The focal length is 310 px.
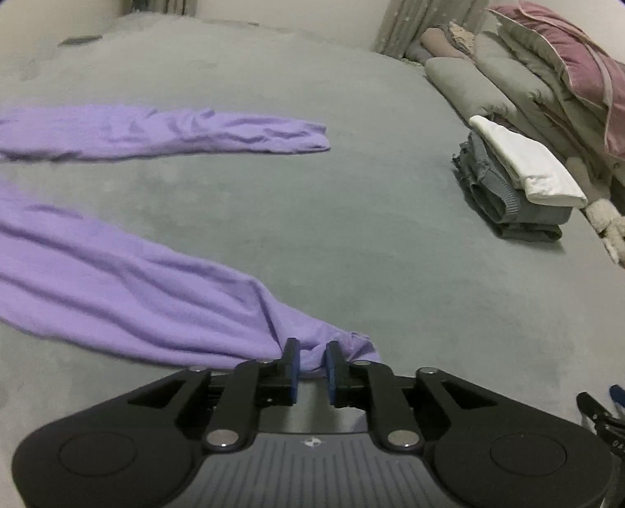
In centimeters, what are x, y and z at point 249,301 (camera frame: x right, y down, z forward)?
(-3.6, 2.7, 17.2)

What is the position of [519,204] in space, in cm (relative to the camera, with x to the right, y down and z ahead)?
(25.2, -6.5, 31.2)

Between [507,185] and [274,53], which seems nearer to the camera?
[507,185]

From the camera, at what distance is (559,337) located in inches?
9.63

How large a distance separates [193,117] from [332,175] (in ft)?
0.59

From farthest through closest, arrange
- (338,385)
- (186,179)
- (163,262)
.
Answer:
(186,179) → (163,262) → (338,385)

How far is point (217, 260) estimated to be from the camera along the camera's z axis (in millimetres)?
199

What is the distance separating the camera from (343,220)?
0.26 m

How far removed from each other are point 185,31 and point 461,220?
3.348 feet

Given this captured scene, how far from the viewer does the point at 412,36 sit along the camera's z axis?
70.34 inches

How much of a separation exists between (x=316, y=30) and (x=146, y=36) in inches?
67.85

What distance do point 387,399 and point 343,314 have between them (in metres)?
0.13

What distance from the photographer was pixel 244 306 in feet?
0.56

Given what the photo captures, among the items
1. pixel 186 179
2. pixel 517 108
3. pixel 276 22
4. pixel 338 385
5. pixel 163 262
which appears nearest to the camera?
pixel 338 385

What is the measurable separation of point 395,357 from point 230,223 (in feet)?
0.49

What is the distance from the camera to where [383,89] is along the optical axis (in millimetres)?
640

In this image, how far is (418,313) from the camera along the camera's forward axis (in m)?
0.21

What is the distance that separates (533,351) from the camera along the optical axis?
0.726 feet

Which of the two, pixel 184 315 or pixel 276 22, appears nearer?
pixel 184 315

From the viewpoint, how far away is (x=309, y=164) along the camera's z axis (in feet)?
1.02

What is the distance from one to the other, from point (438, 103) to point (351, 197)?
0.67 metres

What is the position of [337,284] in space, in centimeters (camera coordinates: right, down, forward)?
(1.8, 2.1, 21.3)

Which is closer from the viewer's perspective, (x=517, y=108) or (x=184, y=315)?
(x=184, y=315)
